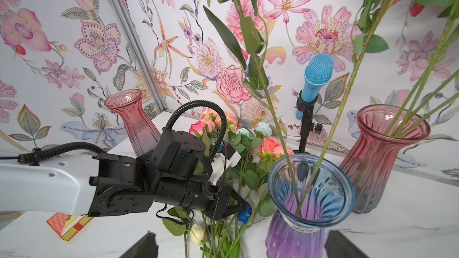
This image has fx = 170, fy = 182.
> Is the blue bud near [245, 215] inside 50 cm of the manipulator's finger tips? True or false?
true
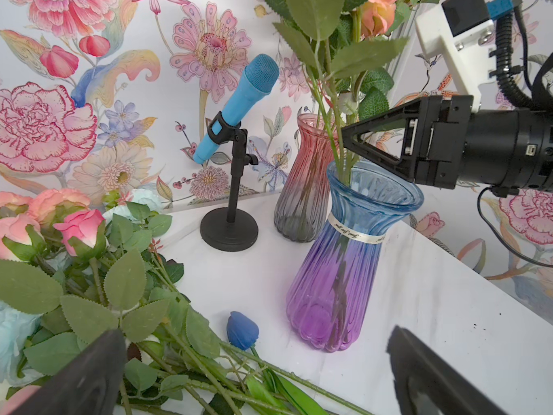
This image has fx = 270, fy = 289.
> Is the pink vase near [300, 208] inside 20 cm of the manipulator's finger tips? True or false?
false
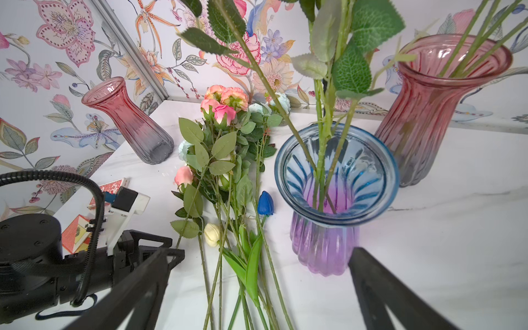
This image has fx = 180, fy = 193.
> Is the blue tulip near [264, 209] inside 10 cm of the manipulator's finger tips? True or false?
false
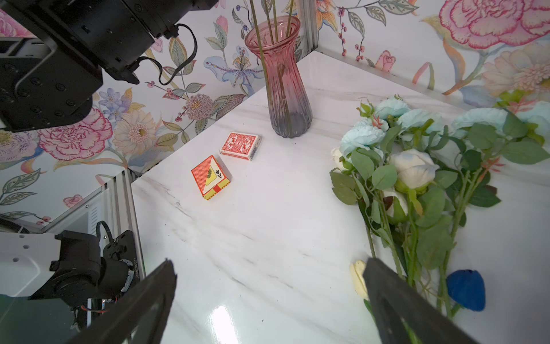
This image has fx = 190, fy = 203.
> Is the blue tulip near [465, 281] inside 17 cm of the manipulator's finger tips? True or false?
false
